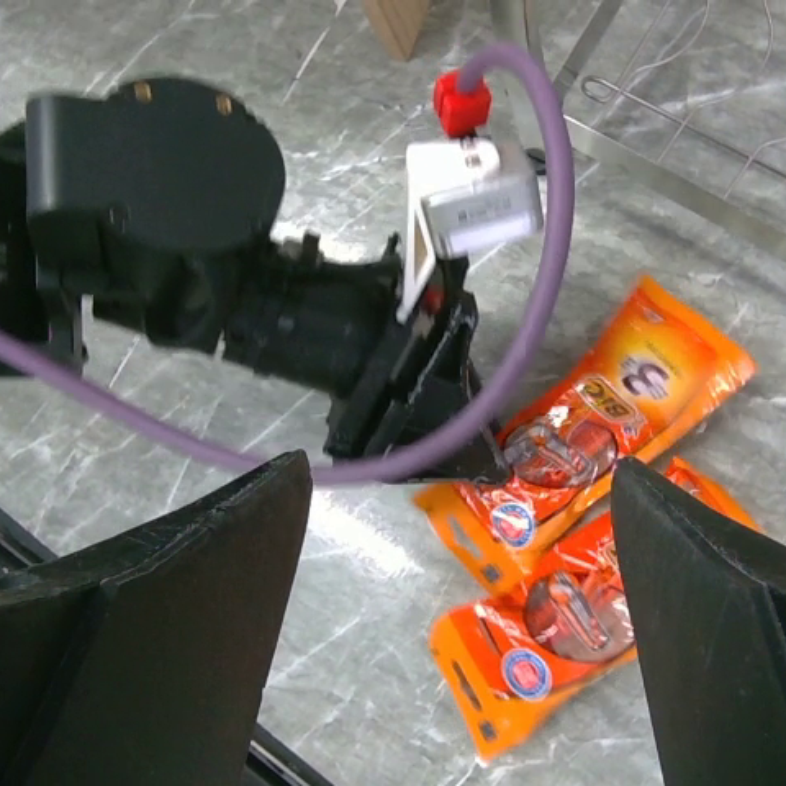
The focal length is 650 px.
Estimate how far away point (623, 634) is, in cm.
32.1
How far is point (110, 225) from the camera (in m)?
0.179
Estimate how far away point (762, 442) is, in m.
0.341
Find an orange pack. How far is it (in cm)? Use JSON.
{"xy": [516, 654], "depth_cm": 32.5}
